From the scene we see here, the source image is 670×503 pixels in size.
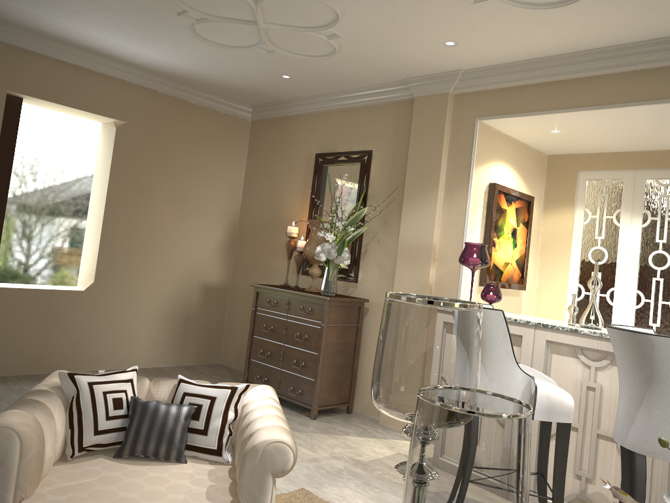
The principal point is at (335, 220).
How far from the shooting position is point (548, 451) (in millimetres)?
2588

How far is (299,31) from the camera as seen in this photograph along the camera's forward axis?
3366 millimetres

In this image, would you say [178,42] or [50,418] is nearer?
[50,418]

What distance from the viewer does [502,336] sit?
7.70ft

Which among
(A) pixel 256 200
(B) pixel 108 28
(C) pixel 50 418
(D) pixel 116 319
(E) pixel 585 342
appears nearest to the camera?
(C) pixel 50 418

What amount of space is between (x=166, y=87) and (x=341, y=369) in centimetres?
268

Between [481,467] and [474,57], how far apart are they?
2955 millimetres

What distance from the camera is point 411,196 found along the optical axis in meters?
3.98

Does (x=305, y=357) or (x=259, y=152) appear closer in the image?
(x=305, y=357)

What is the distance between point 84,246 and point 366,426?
262cm

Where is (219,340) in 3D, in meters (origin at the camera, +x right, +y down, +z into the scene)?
(-1.05, 1.10, 5.28)

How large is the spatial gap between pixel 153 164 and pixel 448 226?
97.4 inches

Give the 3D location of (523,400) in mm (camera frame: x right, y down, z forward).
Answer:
(754, 718, 2313)

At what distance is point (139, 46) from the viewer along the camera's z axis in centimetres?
405

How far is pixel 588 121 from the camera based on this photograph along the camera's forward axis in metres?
3.51

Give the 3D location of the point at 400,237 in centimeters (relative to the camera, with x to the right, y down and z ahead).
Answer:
(45, 12, 400)

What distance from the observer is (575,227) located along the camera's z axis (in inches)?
170

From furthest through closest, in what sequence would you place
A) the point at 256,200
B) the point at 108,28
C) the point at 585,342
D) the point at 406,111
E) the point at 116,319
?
the point at 256,200 > the point at 116,319 > the point at 406,111 > the point at 108,28 > the point at 585,342

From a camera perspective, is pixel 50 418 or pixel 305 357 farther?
pixel 305 357

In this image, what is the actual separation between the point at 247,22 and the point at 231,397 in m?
2.23

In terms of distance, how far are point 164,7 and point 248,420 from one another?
245 cm

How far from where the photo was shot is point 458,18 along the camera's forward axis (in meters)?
3.00

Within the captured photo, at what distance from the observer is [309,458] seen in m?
3.08
